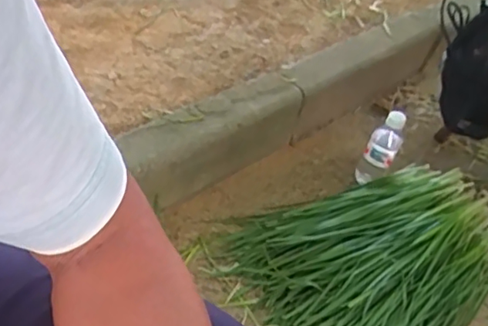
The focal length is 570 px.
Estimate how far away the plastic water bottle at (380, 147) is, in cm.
111.1
